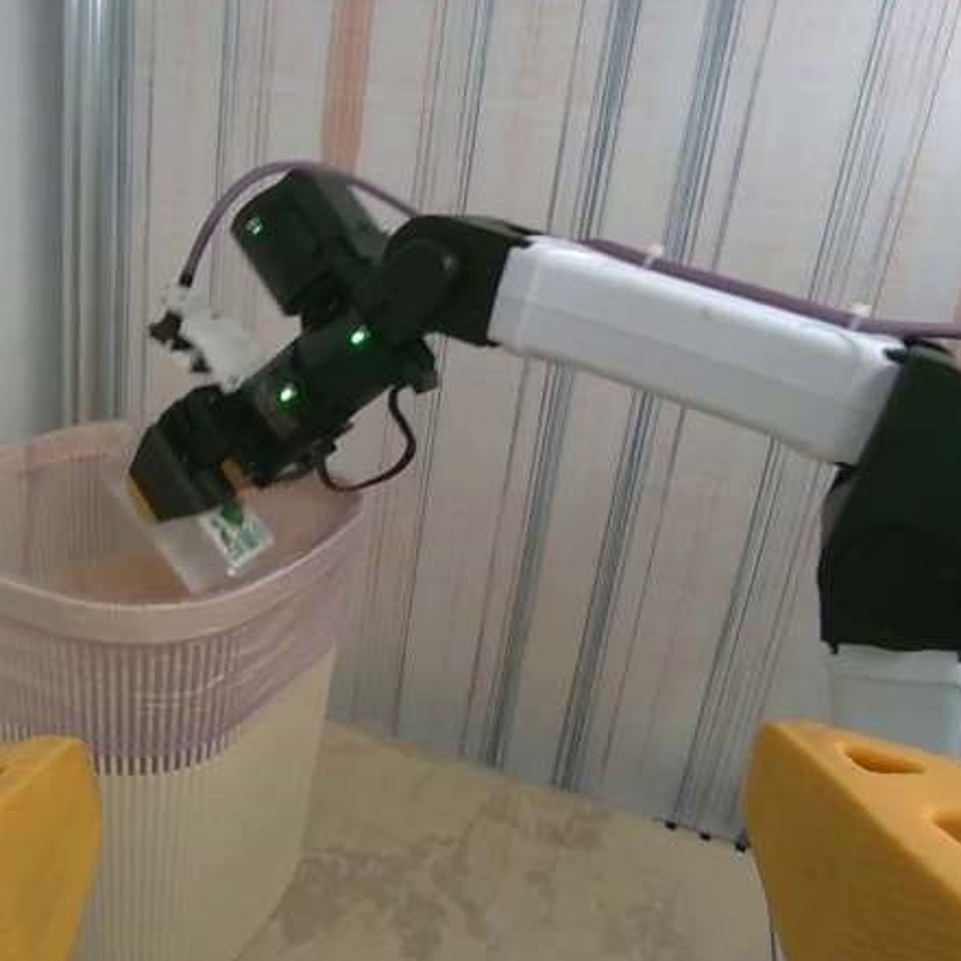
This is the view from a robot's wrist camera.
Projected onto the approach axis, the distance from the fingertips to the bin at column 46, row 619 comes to 25.2 cm.
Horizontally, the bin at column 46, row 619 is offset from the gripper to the left.
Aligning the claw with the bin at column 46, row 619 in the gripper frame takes 17.2 cm to the left and 17.1 cm down.
